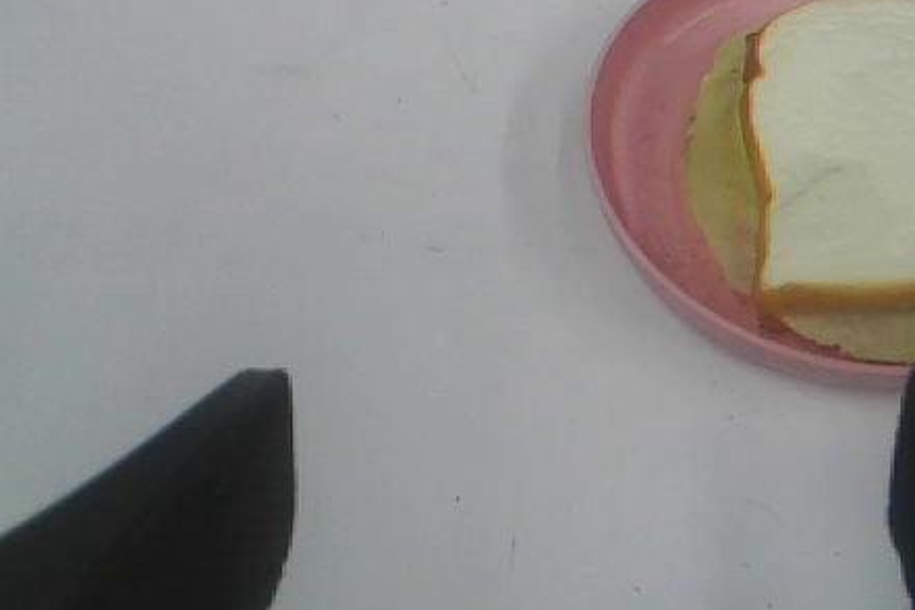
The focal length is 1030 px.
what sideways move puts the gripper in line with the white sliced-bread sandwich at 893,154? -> right: 0.110m
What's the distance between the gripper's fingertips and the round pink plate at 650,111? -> 0.316m
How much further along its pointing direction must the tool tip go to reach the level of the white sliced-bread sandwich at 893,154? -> 0.243m
